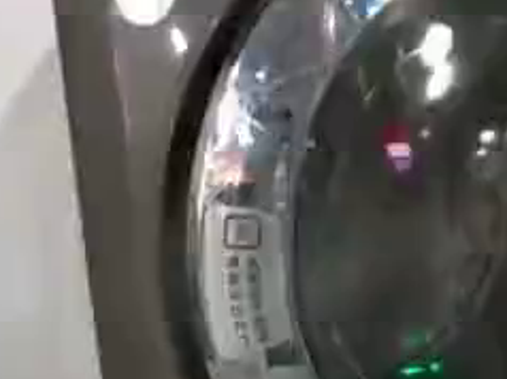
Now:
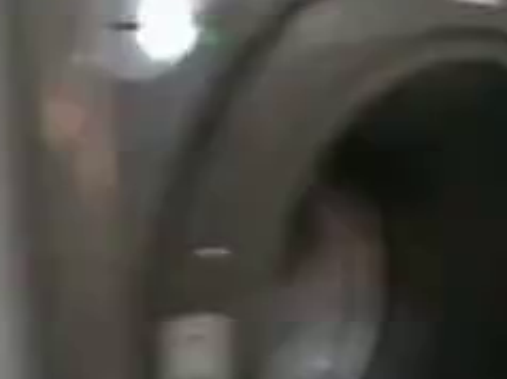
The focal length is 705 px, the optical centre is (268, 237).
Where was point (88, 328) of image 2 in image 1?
[122, 219]
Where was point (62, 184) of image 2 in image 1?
[99, 108]
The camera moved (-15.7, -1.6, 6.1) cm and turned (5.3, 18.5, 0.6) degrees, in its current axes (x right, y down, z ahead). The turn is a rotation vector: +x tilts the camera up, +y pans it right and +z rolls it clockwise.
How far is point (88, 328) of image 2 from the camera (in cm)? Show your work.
Match in image 1: (122, 219)
Lens distortion: small
Corrected for the turn = (122, 219) rotated by (-5.3, -18.5, -0.6) degrees = (-143, 290)
Parallax in x = -143 − 88 = -231 px
Pixels from centre = -143 − 268 = -411 px
Depth = (focal length × move right − pixels from centre × move ahead) ÷ parallax = (705 × (-15.7) − (-411) × 6.1) ÷ (-231) = (-11068.5 − (-2507.1)) ÷ (-231) = -8561.4 ÷ (-231) = 37.1 cm
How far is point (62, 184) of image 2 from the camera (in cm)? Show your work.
Match in image 1: (99, 108)
Lens distortion: small
Corrected for the turn = (99, 108) rotated by (-5.3, -18.5, -0.6) degrees = (-169, 165)
Parallax in x = -169 − 62 = -231 px
Pixels from centre = -169 − 268 = -437 px
Depth = (focal length × move right − pixels from centre × move ahead) ÷ parallax = (705 × (-15.7) − (-437) × 6.1) ÷ (-231) = (-11068.5 − (-2665.7)) ÷ (-231) = -8402.8 ÷ (-231) = 36.4 cm
